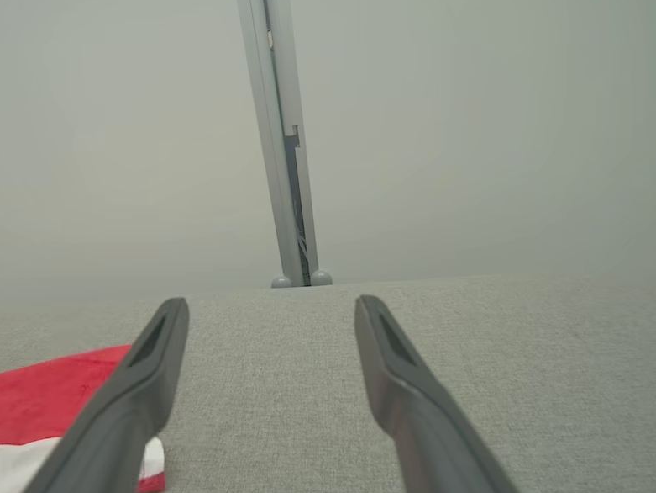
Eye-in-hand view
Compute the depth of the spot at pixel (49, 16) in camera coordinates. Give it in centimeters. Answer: 56.2 cm.
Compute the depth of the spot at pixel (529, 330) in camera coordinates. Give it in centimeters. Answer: 35.6 cm.
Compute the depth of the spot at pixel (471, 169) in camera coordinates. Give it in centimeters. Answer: 68.4 cm.
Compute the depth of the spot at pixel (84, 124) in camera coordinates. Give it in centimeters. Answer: 63.6 cm.
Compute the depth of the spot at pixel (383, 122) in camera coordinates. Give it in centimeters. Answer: 65.3 cm.
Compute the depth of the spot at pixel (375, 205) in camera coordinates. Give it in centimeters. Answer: 71.3 cm.
